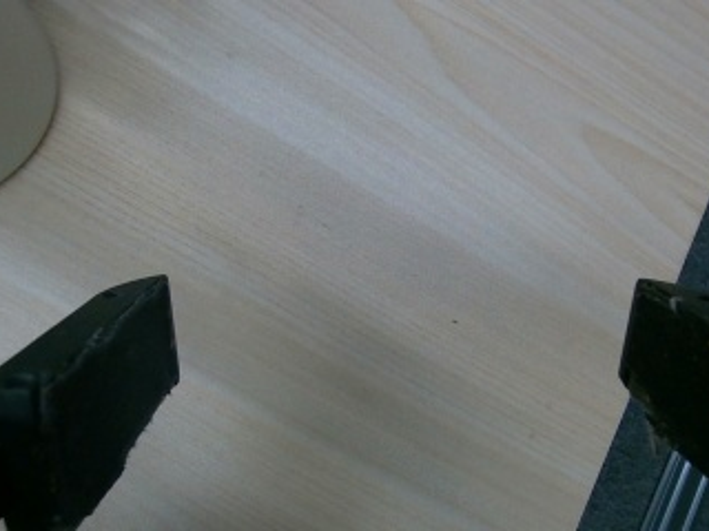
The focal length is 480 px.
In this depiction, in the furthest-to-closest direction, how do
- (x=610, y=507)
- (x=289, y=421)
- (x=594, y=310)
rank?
(x=610, y=507) → (x=594, y=310) → (x=289, y=421)

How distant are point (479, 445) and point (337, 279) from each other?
72 mm

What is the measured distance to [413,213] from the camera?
0.164m

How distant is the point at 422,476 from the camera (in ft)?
0.505

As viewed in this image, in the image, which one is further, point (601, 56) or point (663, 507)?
point (663, 507)

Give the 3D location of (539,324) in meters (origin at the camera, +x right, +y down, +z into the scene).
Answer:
(0.064, 0.020, 0.167)

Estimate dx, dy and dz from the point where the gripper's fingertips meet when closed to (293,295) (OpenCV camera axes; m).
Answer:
(-0.029, 0.003, 0.042)

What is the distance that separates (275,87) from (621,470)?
0.941 metres

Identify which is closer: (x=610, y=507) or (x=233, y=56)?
(x=233, y=56)

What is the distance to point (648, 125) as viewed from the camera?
7.24 inches

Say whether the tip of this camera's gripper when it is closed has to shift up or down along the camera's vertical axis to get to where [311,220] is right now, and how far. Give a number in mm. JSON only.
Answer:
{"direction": "up", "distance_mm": 21}

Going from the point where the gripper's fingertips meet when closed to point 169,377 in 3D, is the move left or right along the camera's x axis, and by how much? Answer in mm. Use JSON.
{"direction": "left", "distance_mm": 44}

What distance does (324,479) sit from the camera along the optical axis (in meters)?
0.149

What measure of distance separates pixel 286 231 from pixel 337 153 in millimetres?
32

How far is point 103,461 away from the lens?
2.75 inches

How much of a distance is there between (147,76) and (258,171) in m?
0.047

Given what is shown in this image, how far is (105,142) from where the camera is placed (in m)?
0.151

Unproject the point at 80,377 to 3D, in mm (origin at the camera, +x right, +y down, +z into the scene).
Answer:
(-37, 15, 64)

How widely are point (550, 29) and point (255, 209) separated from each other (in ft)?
0.432

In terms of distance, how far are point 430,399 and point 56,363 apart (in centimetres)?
11.9

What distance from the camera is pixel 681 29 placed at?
0.192 m

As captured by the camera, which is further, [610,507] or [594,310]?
[610,507]

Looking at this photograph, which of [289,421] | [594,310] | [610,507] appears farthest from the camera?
[610,507]

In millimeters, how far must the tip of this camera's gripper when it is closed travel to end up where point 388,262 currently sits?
49

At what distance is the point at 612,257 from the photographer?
174mm

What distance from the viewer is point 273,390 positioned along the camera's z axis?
0.150 meters

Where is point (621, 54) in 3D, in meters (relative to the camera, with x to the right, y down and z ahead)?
(0.104, -0.083, 0.186)
